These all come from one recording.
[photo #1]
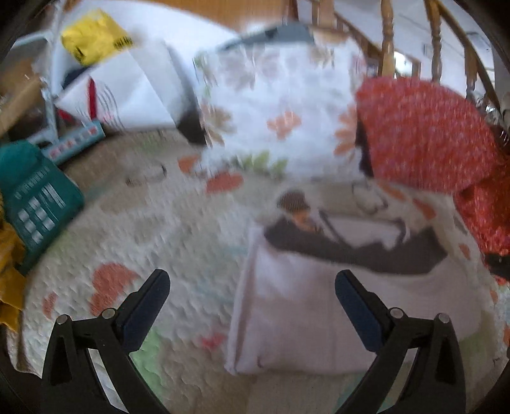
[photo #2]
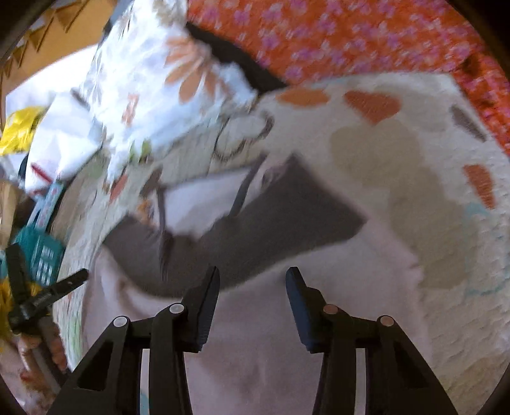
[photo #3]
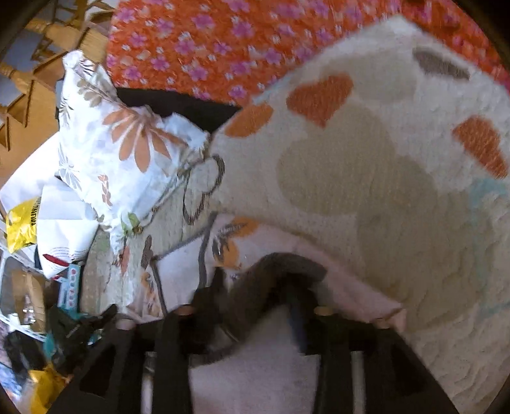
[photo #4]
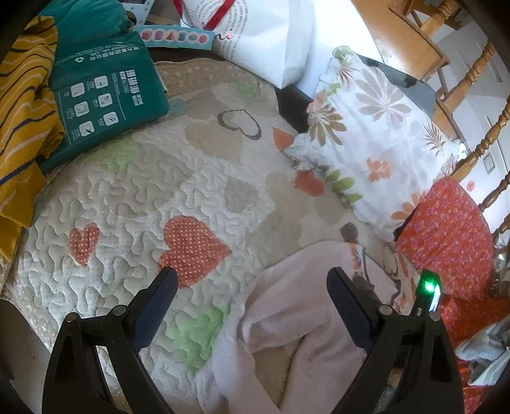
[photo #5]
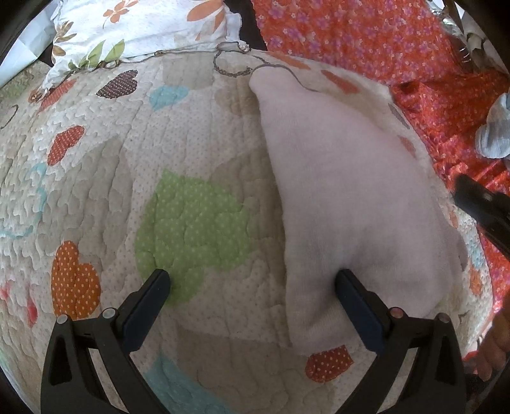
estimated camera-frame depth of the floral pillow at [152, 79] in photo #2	260 mm.
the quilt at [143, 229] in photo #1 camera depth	304 mm.
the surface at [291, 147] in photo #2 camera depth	221 mm.
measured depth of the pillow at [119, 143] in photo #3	289 mm.
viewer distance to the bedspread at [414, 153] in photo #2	149 mm.
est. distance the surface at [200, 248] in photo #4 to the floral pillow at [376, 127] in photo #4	488 mm.
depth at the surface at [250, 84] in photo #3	320 mm.
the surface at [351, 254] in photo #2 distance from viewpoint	142 mm.
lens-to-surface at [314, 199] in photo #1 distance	403 mm.
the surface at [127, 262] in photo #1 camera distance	248 mm.
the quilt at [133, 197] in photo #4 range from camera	206 mm.
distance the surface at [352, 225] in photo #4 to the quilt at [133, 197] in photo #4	460 mm.
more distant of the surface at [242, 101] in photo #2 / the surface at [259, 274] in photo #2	The surface at [242, 101] in photo #2.
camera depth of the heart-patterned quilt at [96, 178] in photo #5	129 mm.
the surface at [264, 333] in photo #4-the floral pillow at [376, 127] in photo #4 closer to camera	The surface at [264, 333] in photo #4.
